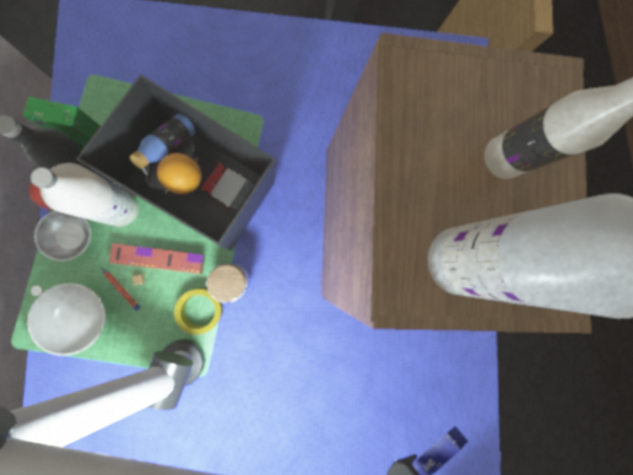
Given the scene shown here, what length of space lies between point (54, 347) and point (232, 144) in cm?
58.1

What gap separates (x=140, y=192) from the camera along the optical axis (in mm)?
926

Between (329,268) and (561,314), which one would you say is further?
(329,268)

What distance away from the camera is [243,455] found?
0.91 metres

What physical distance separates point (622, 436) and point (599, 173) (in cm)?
141.3

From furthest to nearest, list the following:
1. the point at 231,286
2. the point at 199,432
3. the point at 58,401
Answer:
the point at 199,432
the point at 231,286
the point at 58,401

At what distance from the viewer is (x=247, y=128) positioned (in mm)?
971

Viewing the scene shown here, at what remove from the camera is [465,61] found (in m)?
0.52

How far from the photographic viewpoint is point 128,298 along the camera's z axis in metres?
0.90

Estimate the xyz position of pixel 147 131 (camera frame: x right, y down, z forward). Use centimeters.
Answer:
(-38.4, -24.1, 87.9)

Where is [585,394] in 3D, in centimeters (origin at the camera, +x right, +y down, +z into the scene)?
(141.5, 82.4, 198.6)

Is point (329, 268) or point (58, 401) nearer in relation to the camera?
point (58, 401)

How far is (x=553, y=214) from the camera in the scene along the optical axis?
28.7 centimetres

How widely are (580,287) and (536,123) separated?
22.9cm

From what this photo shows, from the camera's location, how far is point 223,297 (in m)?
0.82

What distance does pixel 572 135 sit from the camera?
37.0cm

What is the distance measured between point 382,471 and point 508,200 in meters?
0.77
